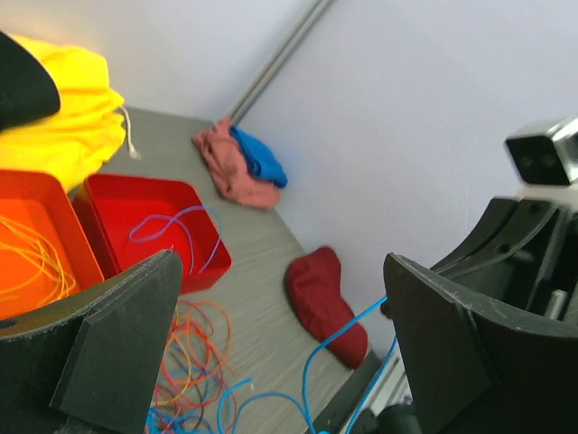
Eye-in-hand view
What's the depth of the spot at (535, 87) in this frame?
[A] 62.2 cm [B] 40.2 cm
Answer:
A
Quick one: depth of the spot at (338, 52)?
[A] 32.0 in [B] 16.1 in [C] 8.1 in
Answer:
A
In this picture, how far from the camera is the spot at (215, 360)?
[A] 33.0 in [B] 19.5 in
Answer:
B
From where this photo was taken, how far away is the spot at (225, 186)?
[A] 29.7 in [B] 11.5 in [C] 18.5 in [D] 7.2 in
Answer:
A
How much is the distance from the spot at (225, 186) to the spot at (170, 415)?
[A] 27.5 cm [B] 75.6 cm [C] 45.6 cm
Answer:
C
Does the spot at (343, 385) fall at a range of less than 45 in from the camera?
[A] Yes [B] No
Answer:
A
